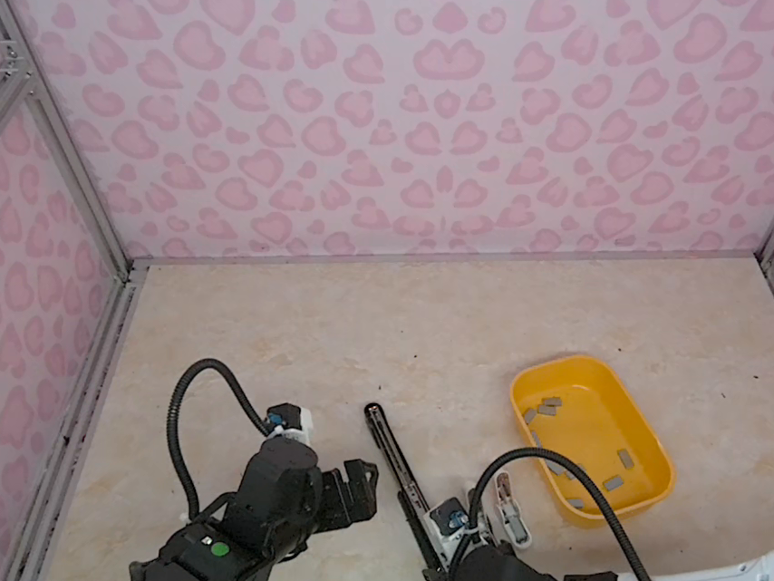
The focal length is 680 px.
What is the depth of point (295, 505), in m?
0.646
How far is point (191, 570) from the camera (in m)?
0.571
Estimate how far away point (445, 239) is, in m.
1.246
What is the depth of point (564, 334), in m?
1.131
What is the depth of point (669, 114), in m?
1.061
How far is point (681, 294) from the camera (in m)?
1.194
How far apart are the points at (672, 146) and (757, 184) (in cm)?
18.7
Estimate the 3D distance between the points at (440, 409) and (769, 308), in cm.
61.2
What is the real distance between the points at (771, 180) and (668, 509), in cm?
60.1
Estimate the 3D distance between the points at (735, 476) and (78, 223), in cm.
110.6
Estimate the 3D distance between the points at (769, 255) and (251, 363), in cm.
94.7
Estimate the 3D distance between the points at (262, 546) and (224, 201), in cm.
71.3
